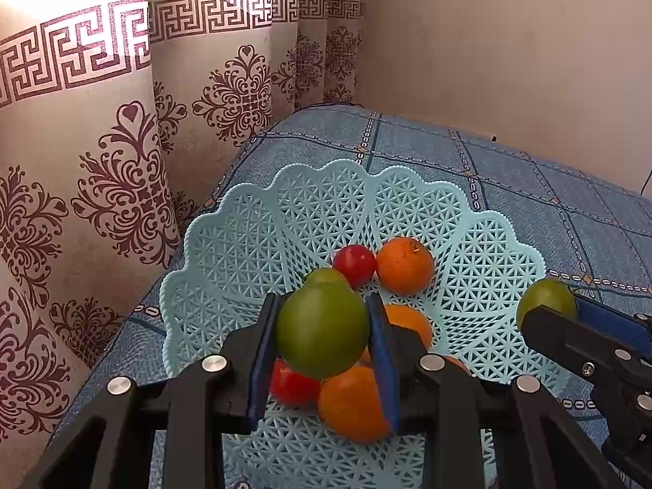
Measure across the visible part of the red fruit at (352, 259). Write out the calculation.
Physical size ≈ 2.7 cm
Opposite edges: (341, 248), (371, 278)
Apparent size = √((371 - 341)² + (278 - 248)²) = 42 px
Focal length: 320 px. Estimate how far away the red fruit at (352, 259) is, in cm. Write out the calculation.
Distance = focal length · physical size / apparent size = 320 · 2.7 / 42 = 20.6 cm
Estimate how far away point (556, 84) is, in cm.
92.1
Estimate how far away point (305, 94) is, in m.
0.632
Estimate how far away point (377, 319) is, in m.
0.104
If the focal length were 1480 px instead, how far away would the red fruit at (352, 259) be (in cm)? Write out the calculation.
Distance = focal length · physical size / apparent size = 1480 · 2.7 / 42 = 95.1 cm
